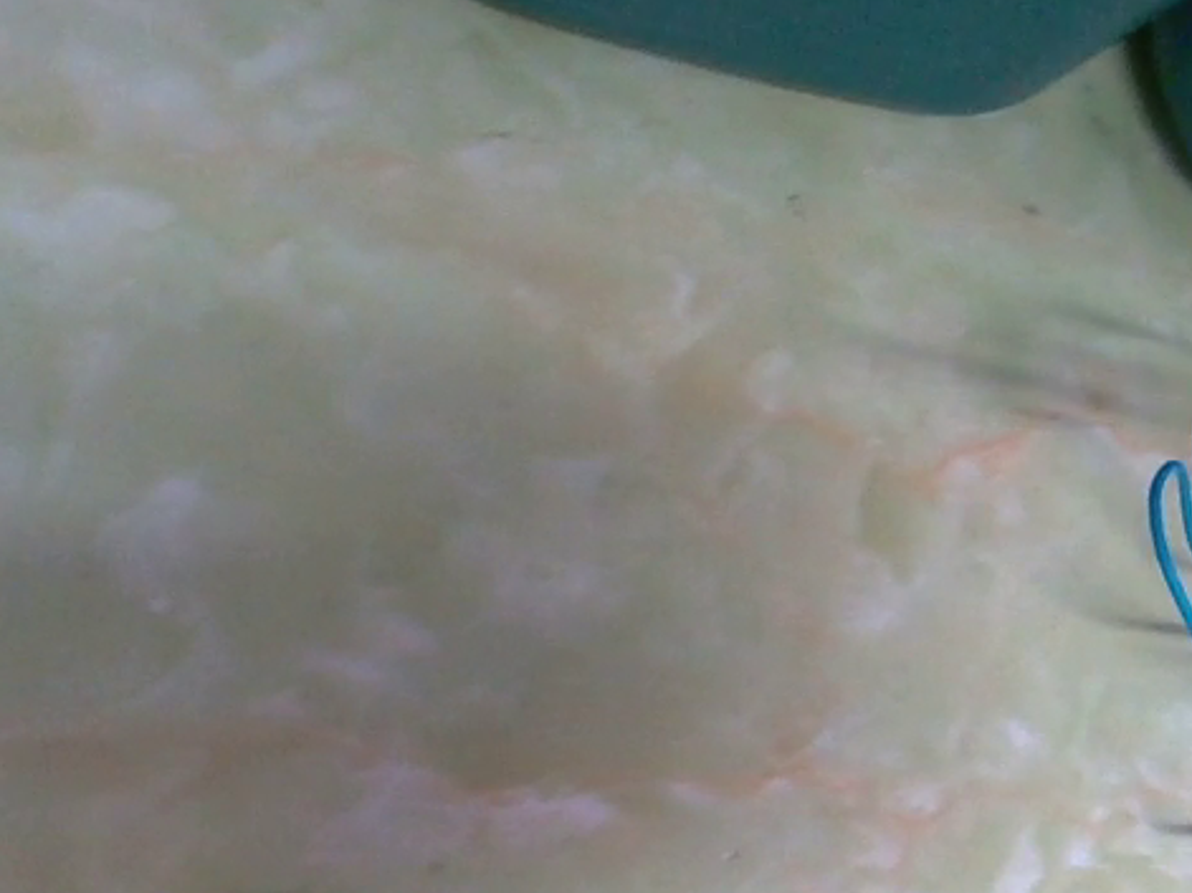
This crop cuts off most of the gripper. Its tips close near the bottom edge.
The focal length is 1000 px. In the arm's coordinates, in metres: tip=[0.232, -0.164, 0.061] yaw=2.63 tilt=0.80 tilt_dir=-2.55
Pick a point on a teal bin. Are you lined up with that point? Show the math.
Teal bin: pixel (930, 44)
Where the gripper would land if lowered straight down: (547, 851)
Error right in the image: about 0.044 m
Error up in the image: about 0.118 m
Image right, in the arm's axes = (cos(yaw), sin(yaw)) = (cos(2.63), sin(2.63)) = (-0.872, 0.490)
Image up, in the arm's axes = (-sin(yaw), cos(yaw)) = (-0.490, -0.872)
Move = error right * image right + error up * image up = 0.044 * (-0.872, 0.490) + 0.118 * (-0.490, -0.872) = (-0.096, -0.081) m
Goal = tip + move = (0.232, -0.164) + (-0.096, -0.081) = (0.136, -0.245) m
Length of the move = sqrt((-0.096)^2 + (-0.081)^2) = 0.126 m
Lined up (within 0.02 m)? 0.126 >= 0.02, so no
